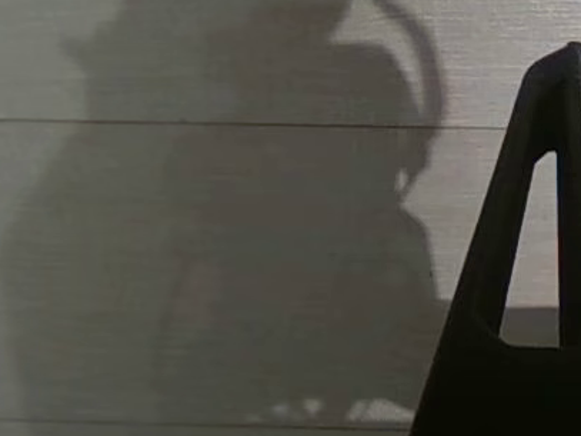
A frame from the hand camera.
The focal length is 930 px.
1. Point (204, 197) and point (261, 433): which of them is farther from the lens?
point (261, 433)
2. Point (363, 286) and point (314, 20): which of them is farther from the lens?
point (363, 286)
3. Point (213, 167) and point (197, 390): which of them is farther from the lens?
point (197, 390)
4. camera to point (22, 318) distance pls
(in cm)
57.4
